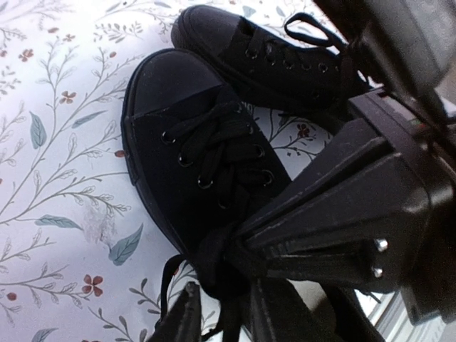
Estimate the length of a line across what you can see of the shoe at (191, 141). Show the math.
Physical size ~ 8.3 cm
Endpoints: (132, 181), (243, 106)
Size in pixels = sqrt((243 - 132)**2 + (181 - 106)**2) = 134 px
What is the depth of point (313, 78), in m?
0.184
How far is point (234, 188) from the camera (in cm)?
12.5
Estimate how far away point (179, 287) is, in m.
0.141
